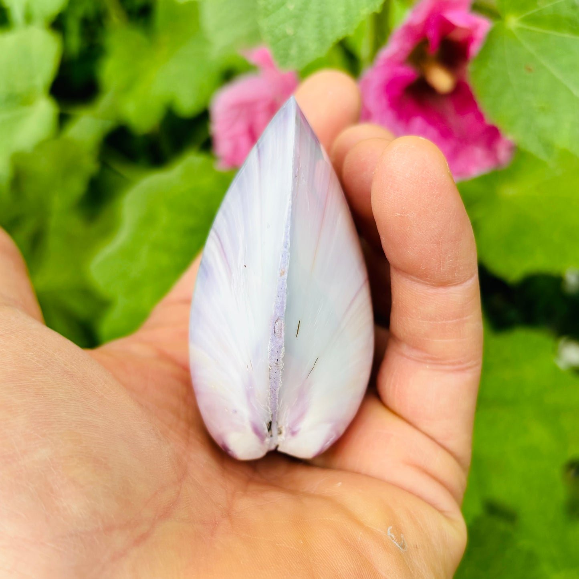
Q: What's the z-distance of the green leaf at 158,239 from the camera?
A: 30.8 centimeters
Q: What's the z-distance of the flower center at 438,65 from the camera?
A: 25.3 centimeters
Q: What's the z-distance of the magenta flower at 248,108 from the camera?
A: 28.5 centimeters
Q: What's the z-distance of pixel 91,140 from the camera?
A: 34.0 centimeters
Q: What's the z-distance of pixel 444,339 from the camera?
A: 24.3 centimeters
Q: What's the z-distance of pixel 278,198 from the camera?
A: 21.2 centimeters
